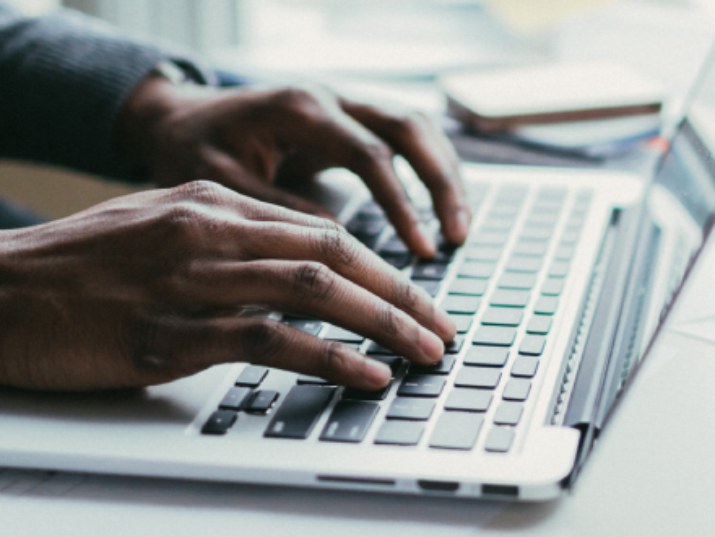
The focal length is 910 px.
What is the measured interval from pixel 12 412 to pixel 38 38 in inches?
19.9

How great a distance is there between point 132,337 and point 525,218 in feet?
1.09

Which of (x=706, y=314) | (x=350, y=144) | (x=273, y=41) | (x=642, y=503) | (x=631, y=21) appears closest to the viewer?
(x=642, y=503)

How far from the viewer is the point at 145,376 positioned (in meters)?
0.45

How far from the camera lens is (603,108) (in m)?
0.92

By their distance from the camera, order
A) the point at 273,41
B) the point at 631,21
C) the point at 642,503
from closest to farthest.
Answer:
1. the point at 642,503
2. the point at 631,21
3. the point at 273,41

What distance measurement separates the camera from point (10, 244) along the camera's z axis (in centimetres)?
51

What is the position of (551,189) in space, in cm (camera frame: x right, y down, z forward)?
(16, -6, 73)

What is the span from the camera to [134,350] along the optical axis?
452 millimetres

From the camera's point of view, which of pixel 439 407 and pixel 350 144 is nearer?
pixel 439 407

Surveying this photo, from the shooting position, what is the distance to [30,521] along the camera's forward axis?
0.40 meters

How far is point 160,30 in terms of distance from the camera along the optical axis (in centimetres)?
139

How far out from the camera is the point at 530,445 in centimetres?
38

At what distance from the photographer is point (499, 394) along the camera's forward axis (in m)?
0.43

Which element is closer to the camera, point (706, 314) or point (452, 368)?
point (452, 368)

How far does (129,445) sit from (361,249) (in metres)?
0.15

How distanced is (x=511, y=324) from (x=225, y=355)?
0.16m

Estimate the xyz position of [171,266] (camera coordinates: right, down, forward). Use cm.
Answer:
(-9, 0, 47)

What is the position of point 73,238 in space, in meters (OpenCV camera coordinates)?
(-0.15, -0.02, 0.50)

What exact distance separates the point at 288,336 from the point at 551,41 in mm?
975

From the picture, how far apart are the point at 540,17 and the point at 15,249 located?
84cm

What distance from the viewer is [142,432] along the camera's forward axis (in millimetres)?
427

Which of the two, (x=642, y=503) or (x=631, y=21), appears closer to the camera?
(x=642, y=503)
